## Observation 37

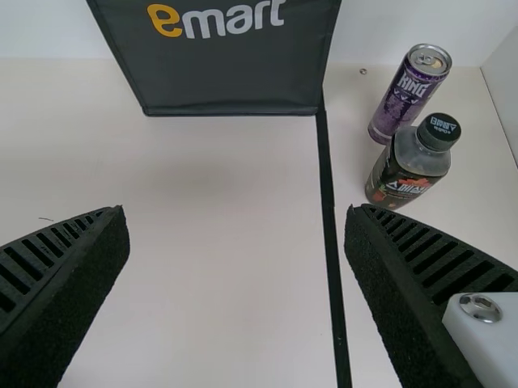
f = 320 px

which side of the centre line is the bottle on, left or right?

Right.

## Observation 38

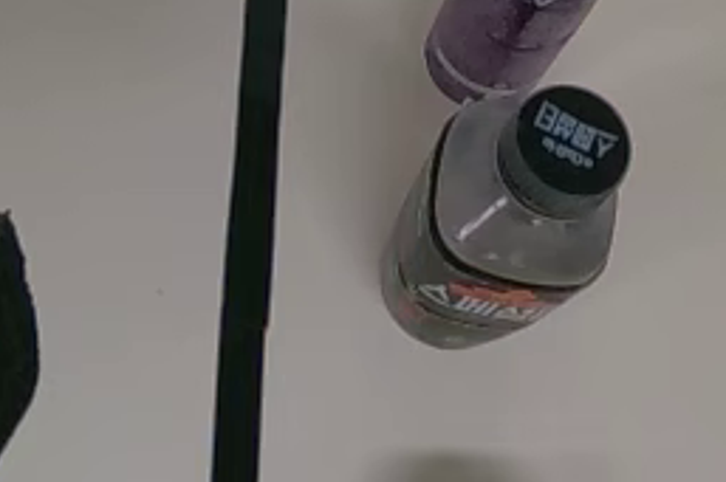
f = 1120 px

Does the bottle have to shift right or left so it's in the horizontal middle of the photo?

Left.

